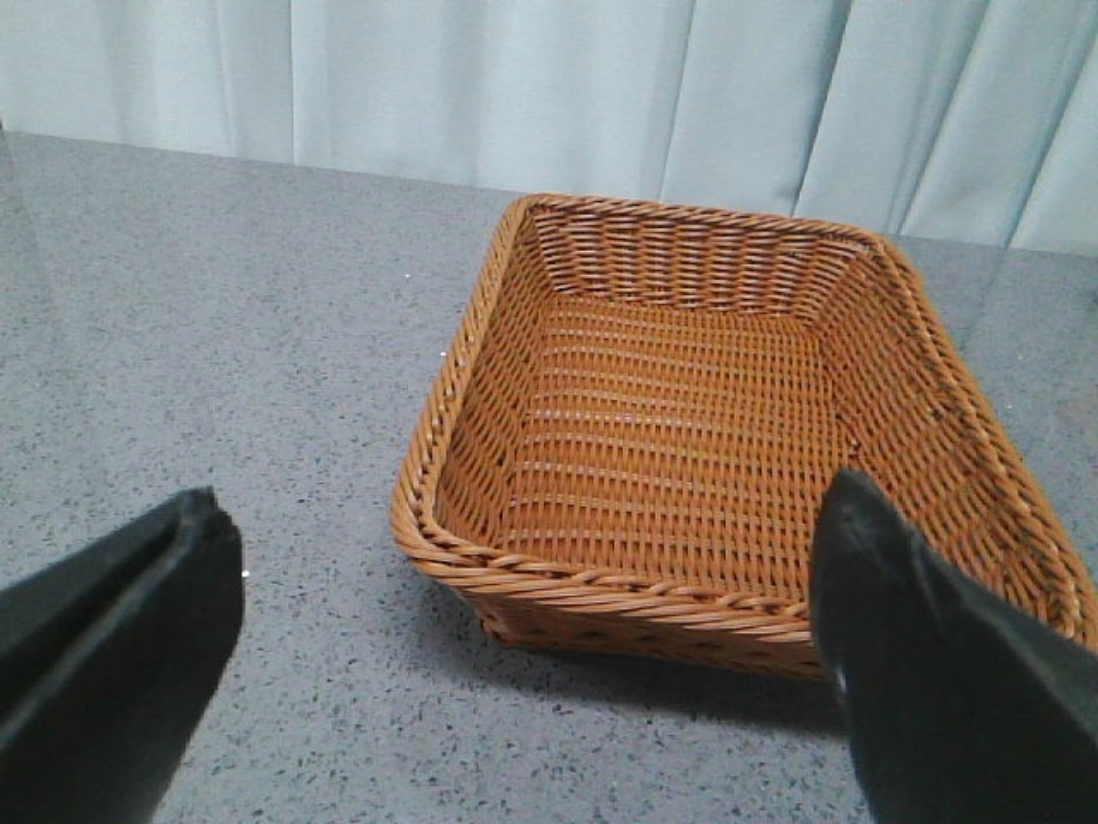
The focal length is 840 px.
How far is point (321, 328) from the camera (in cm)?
50.7
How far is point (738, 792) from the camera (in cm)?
28.2
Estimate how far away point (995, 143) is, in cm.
68.5
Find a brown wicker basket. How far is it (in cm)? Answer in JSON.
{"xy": [687, 414], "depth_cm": 44.7}
